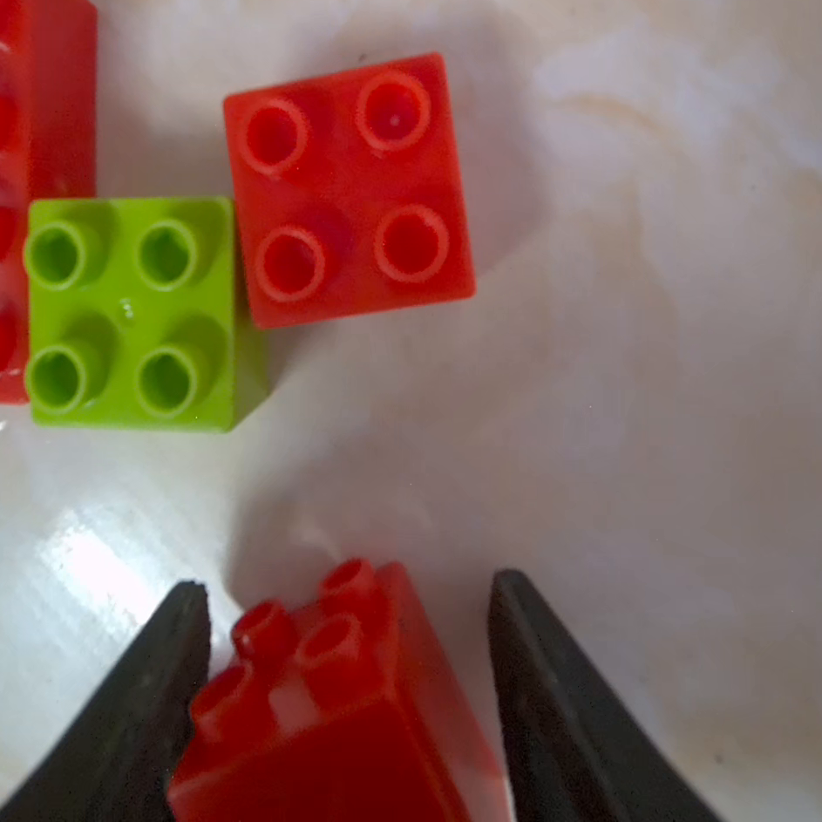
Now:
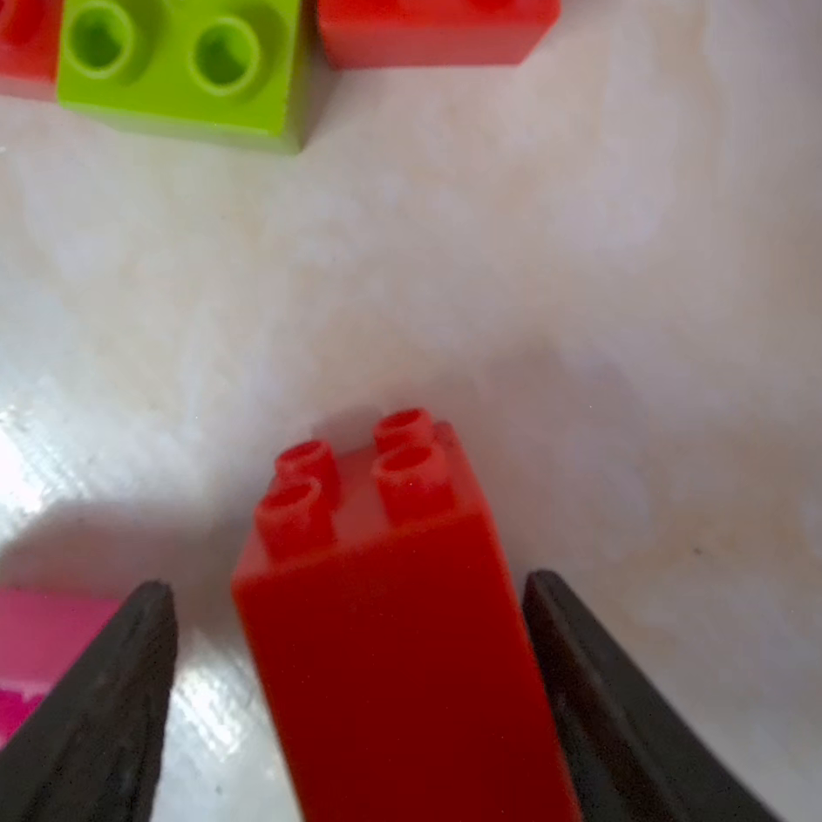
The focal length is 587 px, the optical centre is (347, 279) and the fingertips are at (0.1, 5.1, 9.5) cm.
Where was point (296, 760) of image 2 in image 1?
out of view
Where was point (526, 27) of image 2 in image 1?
[445, 301]
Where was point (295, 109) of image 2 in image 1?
[245, 391]
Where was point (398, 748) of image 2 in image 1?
out of view
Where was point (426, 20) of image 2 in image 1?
[350, 311]
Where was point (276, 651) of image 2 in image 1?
out of view
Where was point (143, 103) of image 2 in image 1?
[104, 423]
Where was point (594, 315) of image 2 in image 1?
[570, 524]
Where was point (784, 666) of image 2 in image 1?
out of view
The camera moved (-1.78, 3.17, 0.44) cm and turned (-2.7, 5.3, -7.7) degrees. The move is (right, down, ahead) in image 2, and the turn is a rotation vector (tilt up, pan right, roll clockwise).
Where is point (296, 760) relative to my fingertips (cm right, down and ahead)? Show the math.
Same point in image 1: out of view, so can't triangulate
Depth by eye ≈ 7.7 cm
Right of the camera ≈ -0.7 cm
Down from the camera ≈ 5.9 cm
From the fingertips = (right, down, depth) - fingertips = (-0.7, 5.9, 7.7) - (0.1, 5.1, 9.5) = (-0.8, 0.8, -1.8) cm
Between the fingers? yes
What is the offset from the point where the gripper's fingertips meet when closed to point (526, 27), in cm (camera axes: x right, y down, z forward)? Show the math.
Same point in image 1: (445, 301)
Lens distortion: small
Without the rotation = (445, 301) rotated by (2.7, -5.3, 7.7) degrees = (388, 282)
Disparity in y = 282 - 27 = 255 px
Pixels from centre = 282 - 279 = 3 px
Depth = (focal length * move down - pixels from centre * move ahead) / disparity = (587 * 3.17 - 3 * 0.44) / 255 = (1860.79 - 1.32) / 255 = 1859.47 / 255 = 7.3 cm
Right of the camera ≈ 2.2 cm
Down from the camera ≈ -2.9 cm
From the fingertips = (right, down, depth) - fingertips = (2.2, -2.9, 7.3) - (0.1, 5.1, 9.5) = (2.1, -8.0, -2.2) cm
Between the fingers? no
